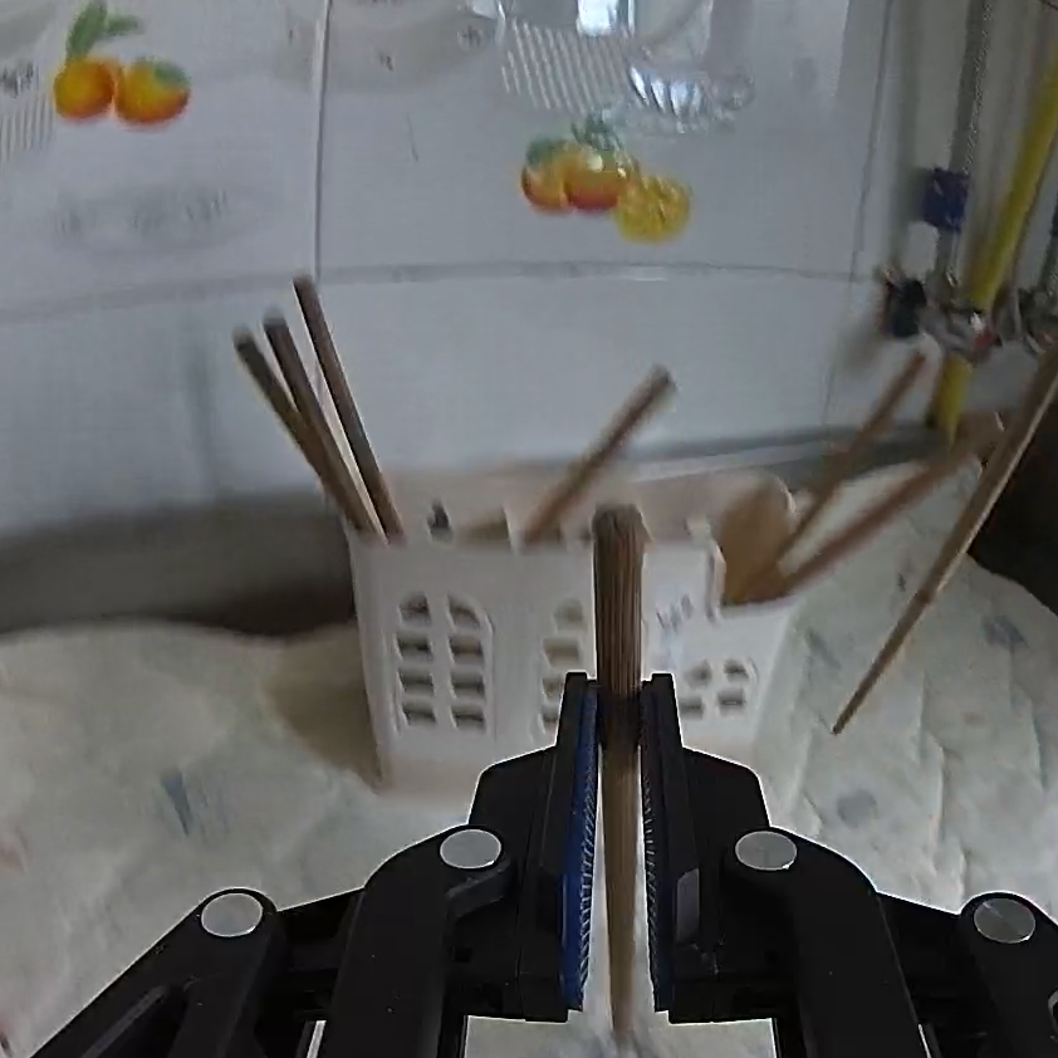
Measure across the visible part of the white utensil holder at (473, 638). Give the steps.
Physical size ~ 18.9 cm
Edges: (361, 644), (794, 608)
Size in pixels = sqrt((794 - 361)**2 + (644 - 608)**2) = 434 px
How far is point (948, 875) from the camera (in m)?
0.321
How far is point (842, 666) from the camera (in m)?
0.472
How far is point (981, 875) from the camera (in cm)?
32.0
